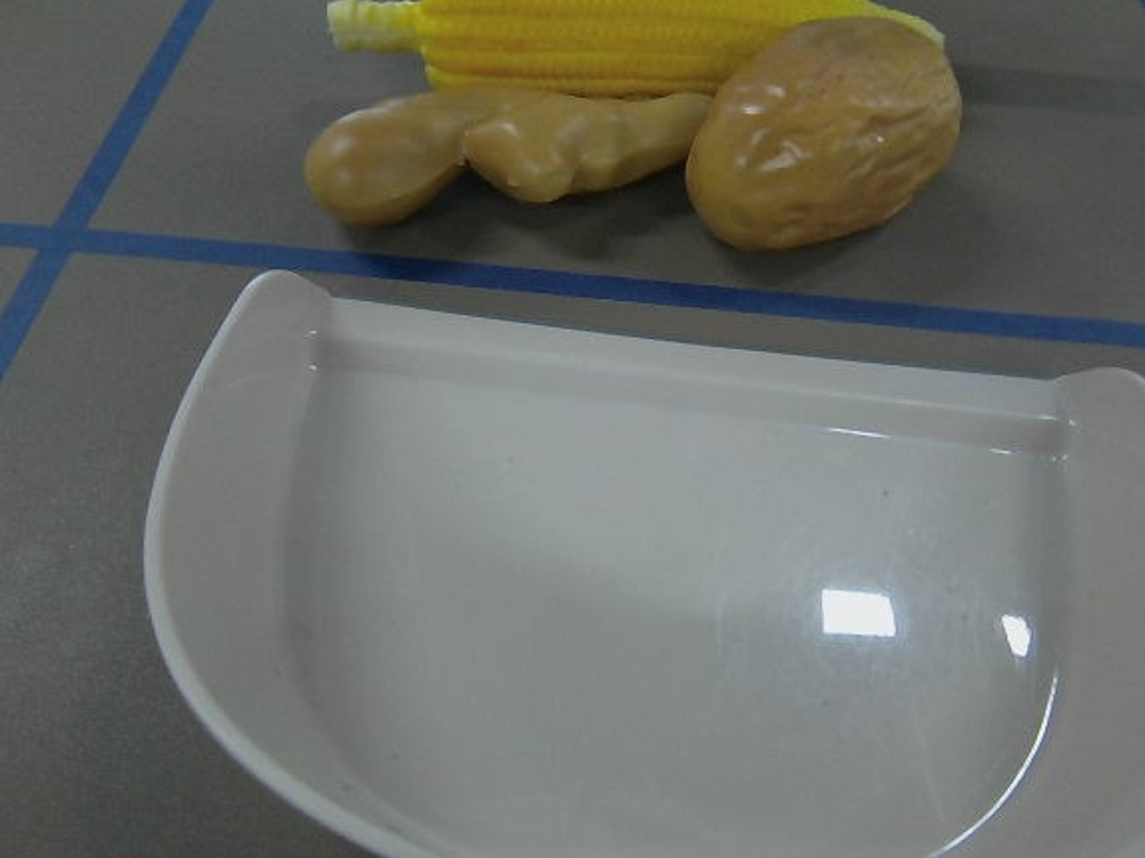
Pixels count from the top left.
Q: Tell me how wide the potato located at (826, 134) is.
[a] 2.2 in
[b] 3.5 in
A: [b] 3.5 in
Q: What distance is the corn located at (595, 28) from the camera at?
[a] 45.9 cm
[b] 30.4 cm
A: [b] 30.4 cm
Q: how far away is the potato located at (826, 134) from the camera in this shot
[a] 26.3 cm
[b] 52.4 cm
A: [a] 26.3 cm
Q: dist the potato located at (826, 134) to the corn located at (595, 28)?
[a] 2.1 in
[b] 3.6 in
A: [b] 3.6 in
